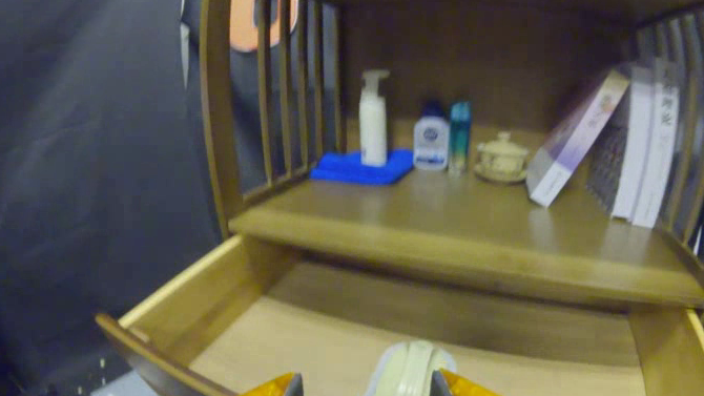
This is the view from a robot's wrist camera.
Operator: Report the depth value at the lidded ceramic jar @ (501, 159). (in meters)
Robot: 0.476 m
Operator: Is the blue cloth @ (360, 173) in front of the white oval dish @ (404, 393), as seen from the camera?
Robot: no
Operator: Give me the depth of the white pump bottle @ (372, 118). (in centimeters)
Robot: 54.8 cm
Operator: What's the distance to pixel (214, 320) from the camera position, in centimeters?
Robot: 33.5 cm
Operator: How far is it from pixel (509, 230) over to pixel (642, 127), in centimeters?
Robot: 25.1 cm
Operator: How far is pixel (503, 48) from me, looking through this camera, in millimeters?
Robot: 484 mm
